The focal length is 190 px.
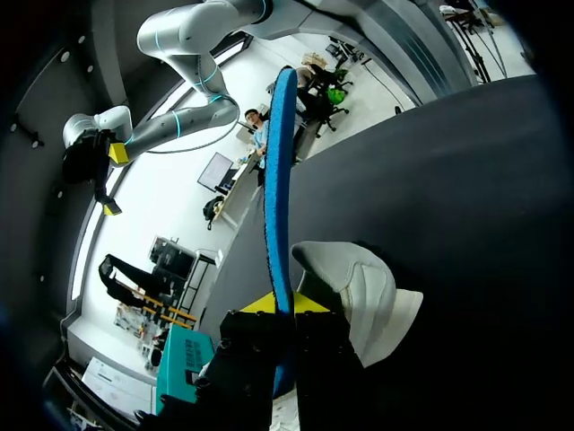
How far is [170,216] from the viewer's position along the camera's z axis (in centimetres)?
258.7

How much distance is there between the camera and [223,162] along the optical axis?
2.929m

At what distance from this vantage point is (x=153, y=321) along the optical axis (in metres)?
1.963

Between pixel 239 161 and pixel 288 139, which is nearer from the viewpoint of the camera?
pixel 288 139

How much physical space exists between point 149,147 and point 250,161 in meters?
2.154

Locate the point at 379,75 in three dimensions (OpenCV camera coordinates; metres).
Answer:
(1.458, -2.233, 2.018)

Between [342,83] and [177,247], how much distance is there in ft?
14.462

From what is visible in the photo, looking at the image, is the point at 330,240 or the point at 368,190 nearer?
the point at 368,190

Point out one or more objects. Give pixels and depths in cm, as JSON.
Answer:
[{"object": "shoe", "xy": [363, 291], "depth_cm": 10.3}, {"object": "insole", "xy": [276, 180], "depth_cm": 7.1}]

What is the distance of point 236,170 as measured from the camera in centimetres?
292.0

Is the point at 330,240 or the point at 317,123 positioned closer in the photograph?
the point at 330,240

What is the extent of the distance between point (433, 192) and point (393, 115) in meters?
1.889

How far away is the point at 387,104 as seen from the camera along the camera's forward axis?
5.248 feet

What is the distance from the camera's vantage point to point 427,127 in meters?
0.206

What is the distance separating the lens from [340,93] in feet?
9.015

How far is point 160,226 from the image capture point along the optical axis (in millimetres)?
2498

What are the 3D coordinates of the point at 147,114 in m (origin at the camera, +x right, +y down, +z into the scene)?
(-2.221, -1.704, 2.084)

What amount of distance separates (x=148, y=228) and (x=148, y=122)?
265.5 cm
